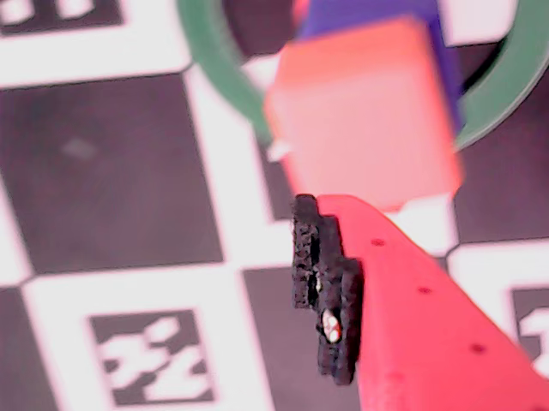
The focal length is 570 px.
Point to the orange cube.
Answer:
[365, 111]

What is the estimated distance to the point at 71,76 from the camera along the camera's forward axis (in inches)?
8.99

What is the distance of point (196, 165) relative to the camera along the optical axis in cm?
23.8

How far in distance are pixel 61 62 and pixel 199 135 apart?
0.065 meters

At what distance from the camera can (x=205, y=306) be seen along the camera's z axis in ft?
0.853

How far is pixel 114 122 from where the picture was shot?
0.766 feet

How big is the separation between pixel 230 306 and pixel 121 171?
78mm

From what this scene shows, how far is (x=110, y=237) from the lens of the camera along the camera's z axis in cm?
25.2

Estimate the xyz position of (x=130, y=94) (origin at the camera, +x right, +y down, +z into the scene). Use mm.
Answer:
(-67, -45, 229)

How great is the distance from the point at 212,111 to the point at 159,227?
0.058 meters

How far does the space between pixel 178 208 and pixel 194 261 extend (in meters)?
0.026

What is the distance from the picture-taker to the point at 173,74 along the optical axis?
0.737 feet

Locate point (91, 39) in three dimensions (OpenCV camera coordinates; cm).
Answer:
(-8.2, -6.6, 22.2)

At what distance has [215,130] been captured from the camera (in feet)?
0.760

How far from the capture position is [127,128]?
234 mm
